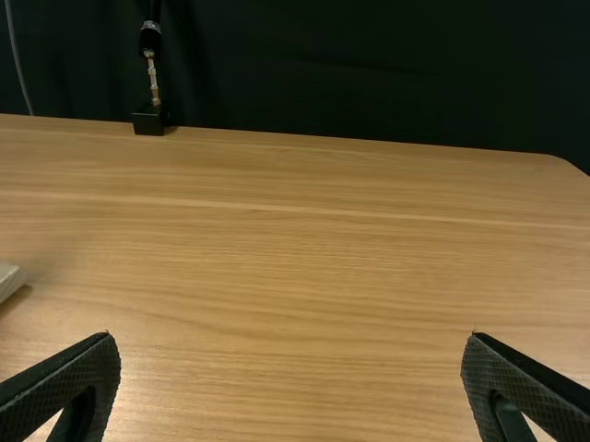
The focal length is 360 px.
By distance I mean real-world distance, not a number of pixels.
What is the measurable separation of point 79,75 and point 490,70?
2.426ft

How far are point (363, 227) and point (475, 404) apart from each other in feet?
1.035

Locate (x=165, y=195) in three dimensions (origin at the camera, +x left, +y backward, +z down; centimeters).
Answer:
(14.6, -42.3, -3.2)

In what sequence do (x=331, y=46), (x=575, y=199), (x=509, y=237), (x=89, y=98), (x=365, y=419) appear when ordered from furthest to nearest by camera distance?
(x=89, y=98) > (x=331, y=46) > (x=575, y=199) > (x=509, y=237) > (x=365, y=419)

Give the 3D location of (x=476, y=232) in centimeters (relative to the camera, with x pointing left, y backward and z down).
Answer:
(-21.3, -40.5, 1.1)

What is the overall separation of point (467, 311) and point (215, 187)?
1.012 ft

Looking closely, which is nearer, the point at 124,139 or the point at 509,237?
the point at 509,237

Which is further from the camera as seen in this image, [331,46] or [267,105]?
[267,105]

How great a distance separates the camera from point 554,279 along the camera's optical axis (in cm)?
34.8

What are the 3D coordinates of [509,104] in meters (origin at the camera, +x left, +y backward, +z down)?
(-0.400, -0.644, -0.215)

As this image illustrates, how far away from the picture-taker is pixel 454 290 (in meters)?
0.327

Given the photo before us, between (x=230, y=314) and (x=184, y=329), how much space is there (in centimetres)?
3.7

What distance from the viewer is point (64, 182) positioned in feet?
1.423

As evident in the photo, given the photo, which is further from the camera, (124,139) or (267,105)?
(267,105)

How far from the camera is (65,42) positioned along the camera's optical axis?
0.625 m

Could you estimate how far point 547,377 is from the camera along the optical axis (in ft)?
0.218

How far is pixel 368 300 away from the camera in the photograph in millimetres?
309

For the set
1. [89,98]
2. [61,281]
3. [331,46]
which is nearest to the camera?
[61,281]

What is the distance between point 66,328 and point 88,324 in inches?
0.60

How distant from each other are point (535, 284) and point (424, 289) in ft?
0.371

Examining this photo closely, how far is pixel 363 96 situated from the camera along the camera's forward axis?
0.658 m

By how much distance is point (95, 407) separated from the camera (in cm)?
8.4

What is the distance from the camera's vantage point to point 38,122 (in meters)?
0.578
